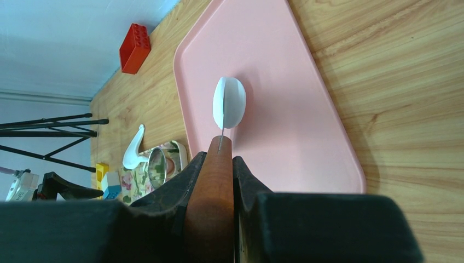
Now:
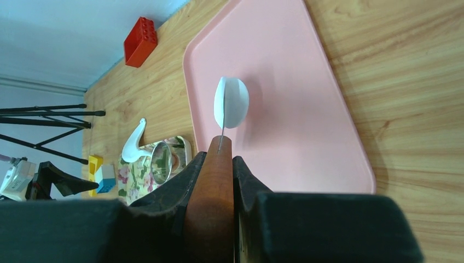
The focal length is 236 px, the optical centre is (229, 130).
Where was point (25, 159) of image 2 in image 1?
[29, 171]
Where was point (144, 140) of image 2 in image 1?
[144, 146]
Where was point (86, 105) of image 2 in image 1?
[92, 114]
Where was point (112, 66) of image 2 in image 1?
[112, 74]
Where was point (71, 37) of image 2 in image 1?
[69, 49]
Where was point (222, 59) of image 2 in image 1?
[210, 60]
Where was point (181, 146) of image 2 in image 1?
[176, 150]
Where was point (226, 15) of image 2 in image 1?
[211, 15]
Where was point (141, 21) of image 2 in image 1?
[133, 28]
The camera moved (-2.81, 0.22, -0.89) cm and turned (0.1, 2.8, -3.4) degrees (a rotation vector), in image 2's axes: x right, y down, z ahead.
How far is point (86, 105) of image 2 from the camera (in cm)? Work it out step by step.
Match in image 1: (92, 114)
Lens distortion: small
Without the rotation = (92, 114) rotated by (-0.1, -2.8, 3.4) degrees = (77, 105)
Shift in x = 77 - 86 = -9 px, too small to triangulate
Depth ≈ 88.3 cm
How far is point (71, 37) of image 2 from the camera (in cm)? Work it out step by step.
Match in image 1: (69, 49)
Lens distortion: small
Without the rotation = (69, 49) rotated by (-0.1, -2.8, 3.4) degrees = (57, 37)
Shift in x = 57 - 71 = -14 px
Pixels from centre = 57 - 229 = -172 px
Depth = (focal length * move right - pixels from centre * move ahead) / shift = (236 * (-2.81) - (-172) * (-0.89)) / (-14) = (-663.16 - 153.08) / (-14) = -816.24 / (-14) = 58.3 cm
